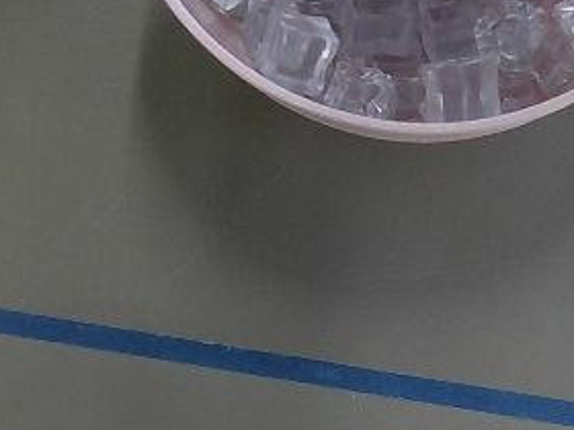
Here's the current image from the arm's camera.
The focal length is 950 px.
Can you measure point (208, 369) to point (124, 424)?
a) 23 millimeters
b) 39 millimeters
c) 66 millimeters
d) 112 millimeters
b) 39 millimeters
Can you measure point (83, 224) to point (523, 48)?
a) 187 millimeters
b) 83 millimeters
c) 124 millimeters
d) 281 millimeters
a) 187 millimeters
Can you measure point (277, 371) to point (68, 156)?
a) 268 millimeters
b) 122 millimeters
b) 122 millimeters
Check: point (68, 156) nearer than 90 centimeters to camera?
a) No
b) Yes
b) Yes
